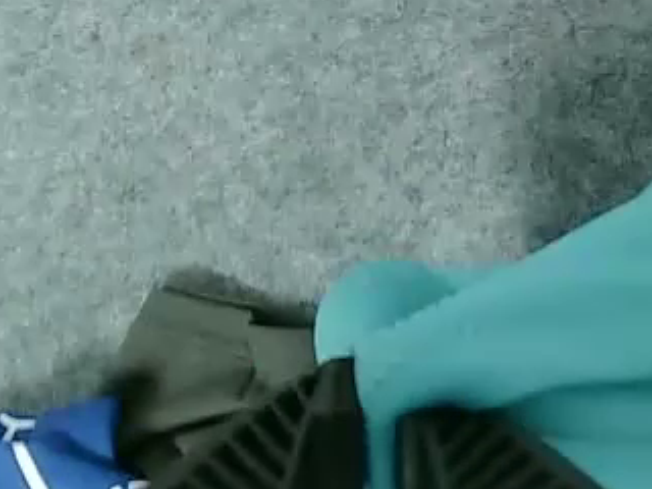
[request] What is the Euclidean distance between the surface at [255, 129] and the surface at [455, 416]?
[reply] About 23.1cm
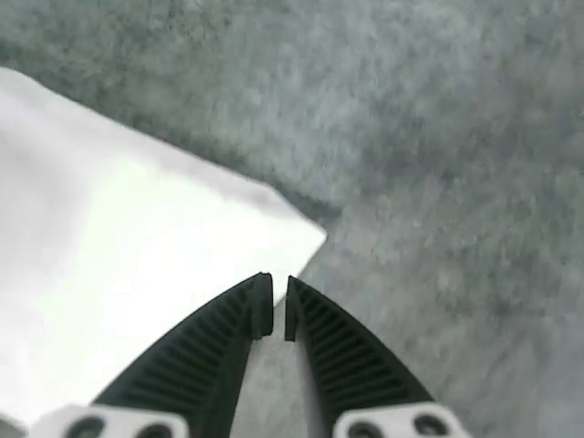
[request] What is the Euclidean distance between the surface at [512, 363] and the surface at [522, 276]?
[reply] About 4.9cm
